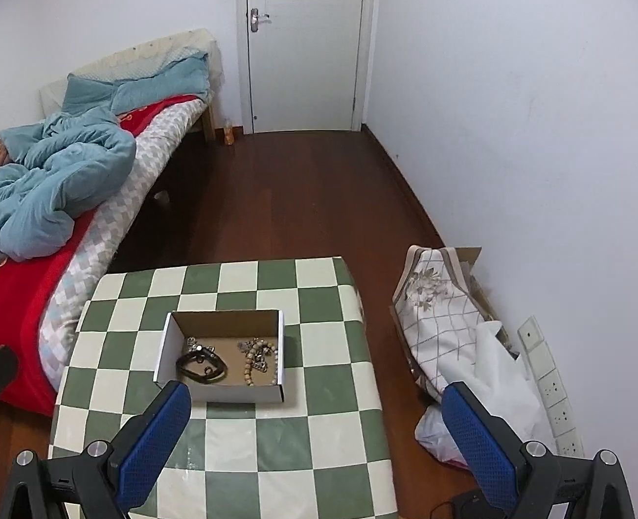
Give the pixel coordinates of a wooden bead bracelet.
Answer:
[268,364]

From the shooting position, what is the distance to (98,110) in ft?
3.766

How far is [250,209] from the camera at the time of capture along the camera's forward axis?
1496 mm

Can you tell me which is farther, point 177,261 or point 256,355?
point 177,261

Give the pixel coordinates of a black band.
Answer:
(201, 369)

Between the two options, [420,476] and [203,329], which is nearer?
[203,329]

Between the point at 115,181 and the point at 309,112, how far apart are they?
184.1cm

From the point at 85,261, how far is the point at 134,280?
7.73 inches

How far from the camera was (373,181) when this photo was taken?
1759mm

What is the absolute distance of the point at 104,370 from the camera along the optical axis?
0.406m

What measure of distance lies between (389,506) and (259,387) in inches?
9.70

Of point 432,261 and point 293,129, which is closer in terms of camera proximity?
point 432,261

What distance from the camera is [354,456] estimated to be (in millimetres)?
347

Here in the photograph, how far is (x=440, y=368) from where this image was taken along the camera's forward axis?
0.696m

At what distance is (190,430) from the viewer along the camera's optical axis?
1.174 feet

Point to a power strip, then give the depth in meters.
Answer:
(558,395), 0.542 meters

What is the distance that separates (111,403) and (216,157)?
1876 mm

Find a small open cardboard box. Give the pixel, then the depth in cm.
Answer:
[166,341], 39.1 cm

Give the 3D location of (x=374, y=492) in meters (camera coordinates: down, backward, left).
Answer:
(0.307, -0.308, -0.077)

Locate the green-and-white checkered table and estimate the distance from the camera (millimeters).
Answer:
(268,479), 318 millimeters

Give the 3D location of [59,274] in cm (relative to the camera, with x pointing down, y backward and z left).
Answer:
(1.1, -51.6, 60.9)

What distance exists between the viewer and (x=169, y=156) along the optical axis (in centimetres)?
113.6
